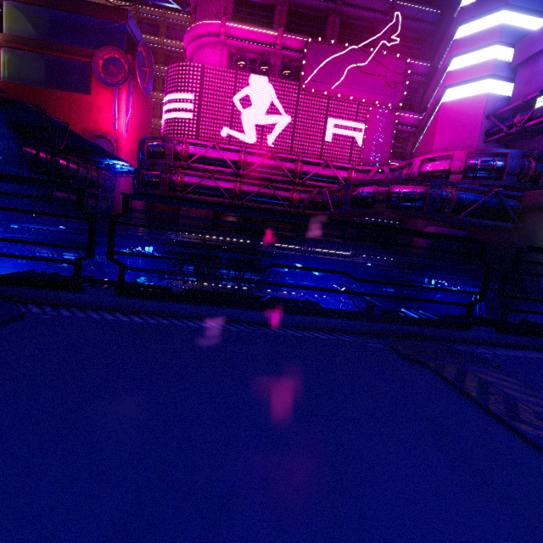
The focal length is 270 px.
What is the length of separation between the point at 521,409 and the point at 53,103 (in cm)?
4436

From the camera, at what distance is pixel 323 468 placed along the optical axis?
1.34 metres

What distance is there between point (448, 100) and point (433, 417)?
1224 inches

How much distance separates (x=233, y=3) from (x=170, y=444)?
3475 cm

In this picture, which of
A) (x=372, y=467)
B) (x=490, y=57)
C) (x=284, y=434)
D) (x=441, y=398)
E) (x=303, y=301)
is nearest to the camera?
(x=372, y=467)

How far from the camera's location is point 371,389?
2.16 metres

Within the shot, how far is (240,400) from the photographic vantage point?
179 centimetres

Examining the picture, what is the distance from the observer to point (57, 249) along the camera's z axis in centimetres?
1521

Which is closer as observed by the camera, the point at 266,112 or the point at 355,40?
the point at 266,112

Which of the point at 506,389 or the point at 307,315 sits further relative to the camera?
the point at 307,315

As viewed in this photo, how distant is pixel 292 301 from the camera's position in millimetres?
6027

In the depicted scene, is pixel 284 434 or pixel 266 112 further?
pixel 266 112

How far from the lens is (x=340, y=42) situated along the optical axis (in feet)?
79.5

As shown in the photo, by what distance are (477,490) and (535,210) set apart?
72.5 feet

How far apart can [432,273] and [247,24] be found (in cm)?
2668

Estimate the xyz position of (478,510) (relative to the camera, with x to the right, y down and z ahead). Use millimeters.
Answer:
(927, 1072, 1219)

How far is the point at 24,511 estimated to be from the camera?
99cm

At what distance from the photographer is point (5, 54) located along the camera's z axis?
30266 millimetres

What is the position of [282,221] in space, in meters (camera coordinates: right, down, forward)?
(1.10, -5.22, 28.08)

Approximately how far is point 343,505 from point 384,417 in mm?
797

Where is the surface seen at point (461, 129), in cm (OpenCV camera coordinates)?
(1607, -1205, 2302)

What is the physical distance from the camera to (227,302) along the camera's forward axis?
3.50m

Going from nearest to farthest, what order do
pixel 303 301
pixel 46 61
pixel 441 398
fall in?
pixel 441 398
pixel 303 301
pixel 46 61
